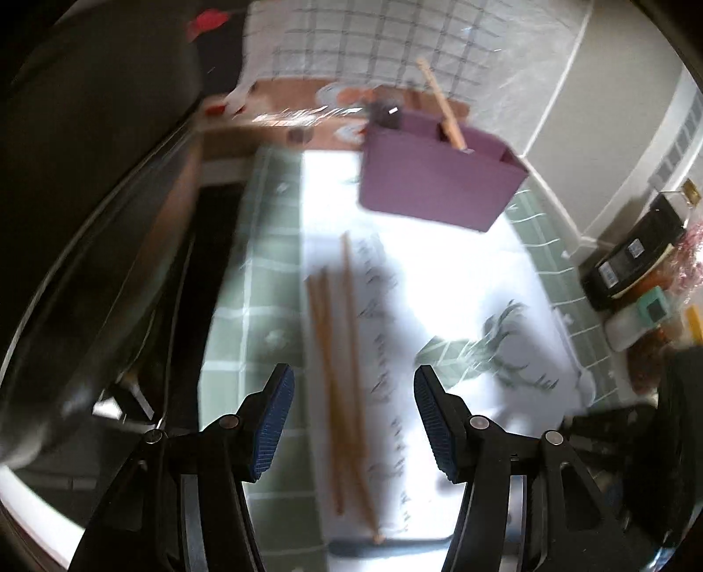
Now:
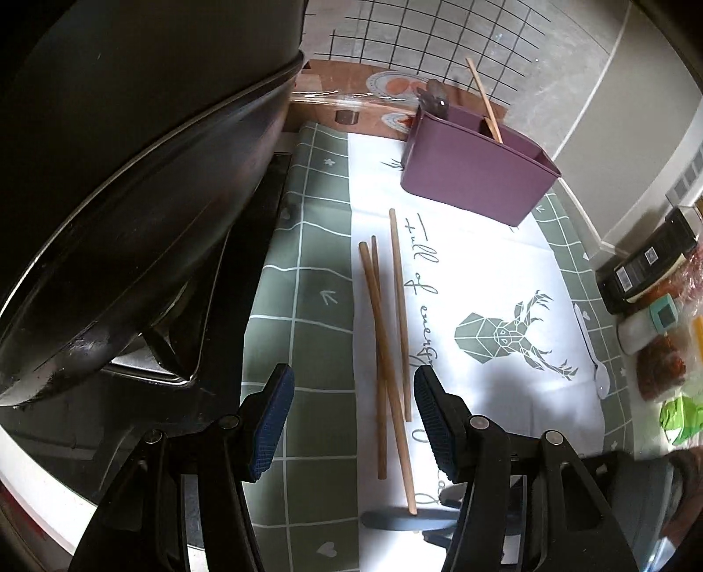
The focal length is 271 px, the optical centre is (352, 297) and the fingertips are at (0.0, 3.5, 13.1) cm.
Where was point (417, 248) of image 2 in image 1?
[373, 271]
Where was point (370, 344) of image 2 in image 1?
[322, 382]
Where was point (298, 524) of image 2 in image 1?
[267, 553]
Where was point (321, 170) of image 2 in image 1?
[274, 197]
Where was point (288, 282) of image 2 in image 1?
[238, 327]
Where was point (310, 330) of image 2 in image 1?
[260, 375]
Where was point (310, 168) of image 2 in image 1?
[262, 196]
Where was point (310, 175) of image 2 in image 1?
[262, 203]
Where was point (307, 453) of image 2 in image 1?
[266, 490]
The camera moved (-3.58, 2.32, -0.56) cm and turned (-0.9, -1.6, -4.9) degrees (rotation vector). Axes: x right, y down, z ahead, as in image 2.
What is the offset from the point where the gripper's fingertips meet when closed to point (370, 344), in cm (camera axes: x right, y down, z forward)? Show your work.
In image 1: (322, 382)
Lens distortion: small
With the camera's turn undone = (322, 382) rotated by (0.9, 1.6, 4.9) degrees = (323, 375)
Parallax in x = 323 − 370 = -47 px
Pixels from centre = 323 − 352 = -29 px
Depth = (focal length × move right − pixels from centre × move ahead) ÷ parallax = (271 × (-3.58) − (-29) × (-0.56)) ÷ (-47) = (-970.18 − 16.24) ÷ (-47) = -986.42 ÷ (-47) = 21.0 cm
Right of the camera = (x − centre x) × depth ÷ focal length = (370 − 352) × 21.0 ÷ 271 = 1.4 cm
Down from the camera = (y − centre y) × depth ÷ focal length = (344 − 297) × 21.0 ÷ 271 = 3.6 cm
From the fingertips = (right, down, depth) − fingertips = (1.4, 3.6, 21.0) − (0.0, 3.5, 13.1) = (1.4, 0.1, 7.9) cm
Would the fingertips close on that exact spot? no
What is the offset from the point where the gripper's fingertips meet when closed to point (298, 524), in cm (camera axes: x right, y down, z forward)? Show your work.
In image 1: (267, 553)
Lens distortion: too large to triangulate
Depth ≈ 12.5 cm
Right of the camera ≈ -3.5 cm
Down from the camera ≈ 14.6 cm
From the fingertips = (right, down, depth) − fingertips = (-3.5, 14.6, 12.5) − (0.0, 3.5, 13.1) = (-3.5, 11.1, -0.6) cm
Would the fingertips close on that exact spot? no
